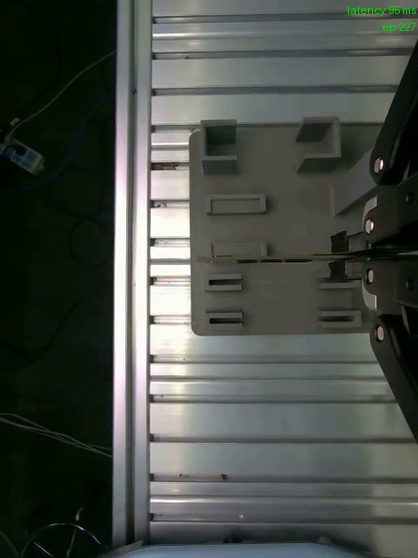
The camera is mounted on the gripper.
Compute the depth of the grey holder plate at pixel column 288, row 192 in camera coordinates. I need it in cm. 34.6 cm
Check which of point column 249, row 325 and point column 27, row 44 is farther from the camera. point column 27, row 44
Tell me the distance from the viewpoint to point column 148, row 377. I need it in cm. 35.3 cm
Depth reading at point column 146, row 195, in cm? 35.8 cm
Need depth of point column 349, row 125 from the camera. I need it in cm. 35.6 cm
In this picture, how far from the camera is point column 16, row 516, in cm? 119.4 cm
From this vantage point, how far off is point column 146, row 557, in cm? 30.2 cm
